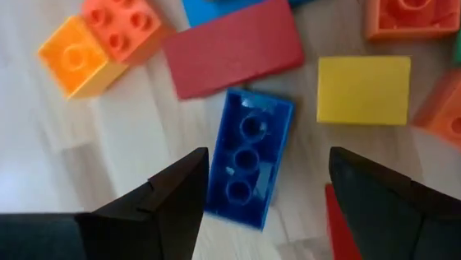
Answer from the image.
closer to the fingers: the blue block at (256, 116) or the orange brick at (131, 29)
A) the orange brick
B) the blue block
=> B
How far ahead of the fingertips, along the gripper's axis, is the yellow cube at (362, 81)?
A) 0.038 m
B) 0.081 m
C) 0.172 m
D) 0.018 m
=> D
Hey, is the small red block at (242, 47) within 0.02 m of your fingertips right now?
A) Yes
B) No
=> B
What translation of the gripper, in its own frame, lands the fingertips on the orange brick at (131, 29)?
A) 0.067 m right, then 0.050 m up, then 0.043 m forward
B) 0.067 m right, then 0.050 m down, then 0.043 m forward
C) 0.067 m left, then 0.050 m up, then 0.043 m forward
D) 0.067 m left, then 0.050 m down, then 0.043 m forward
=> C
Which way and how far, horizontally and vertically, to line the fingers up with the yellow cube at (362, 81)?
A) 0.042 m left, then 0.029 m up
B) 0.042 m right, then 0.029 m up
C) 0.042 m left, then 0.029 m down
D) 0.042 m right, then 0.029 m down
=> B
